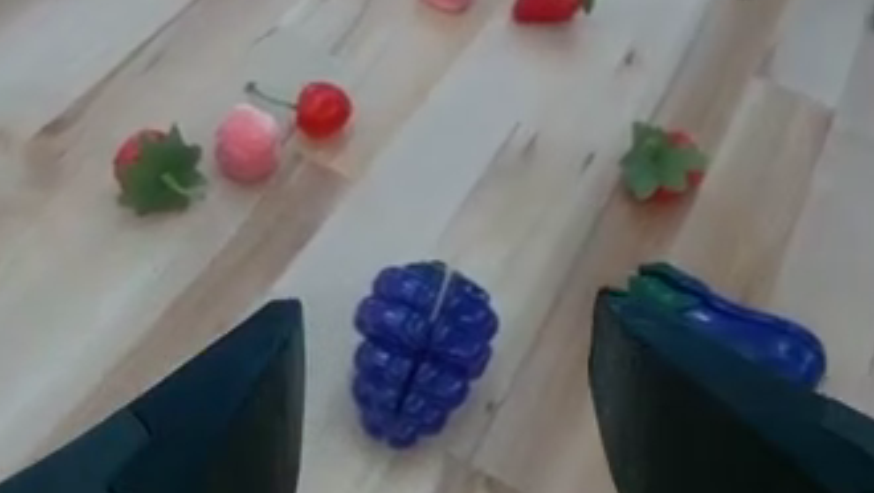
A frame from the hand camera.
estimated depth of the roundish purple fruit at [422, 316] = 29.0 centimetres
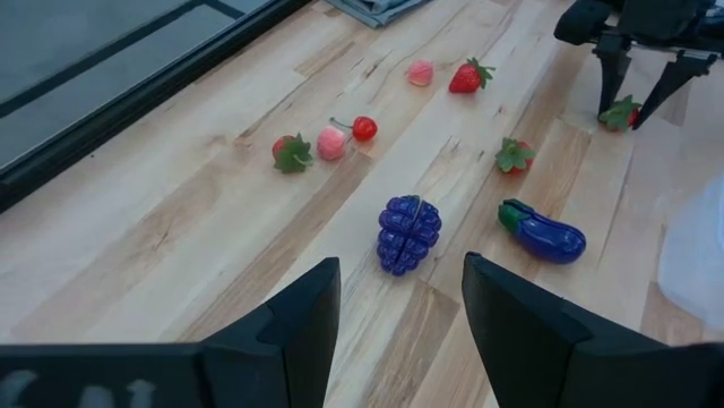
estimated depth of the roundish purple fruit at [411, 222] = 28.0 centimetres
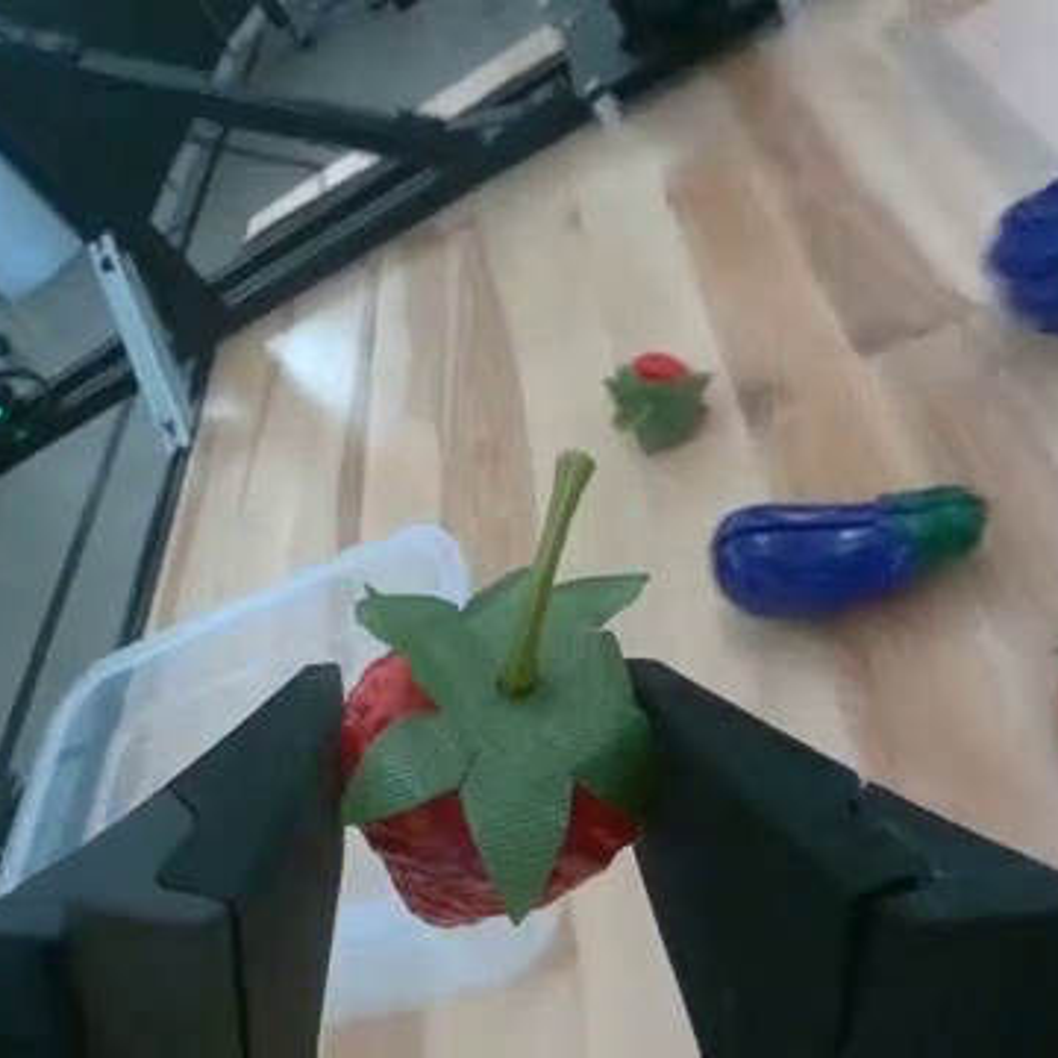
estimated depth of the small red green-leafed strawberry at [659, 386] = 35.0 centimetres
